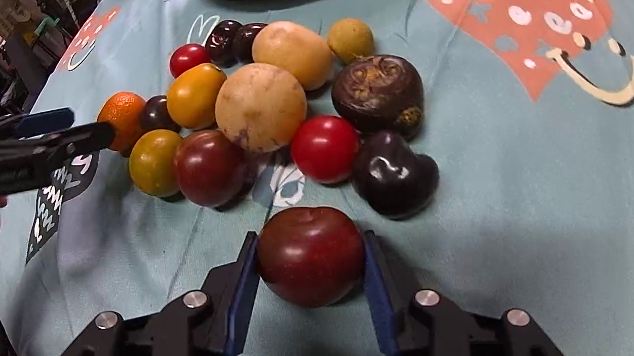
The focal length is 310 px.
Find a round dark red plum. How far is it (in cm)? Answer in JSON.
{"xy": [310, 257], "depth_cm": 9.7}
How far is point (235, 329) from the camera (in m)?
0.070
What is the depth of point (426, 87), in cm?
15.2
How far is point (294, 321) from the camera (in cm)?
12.2
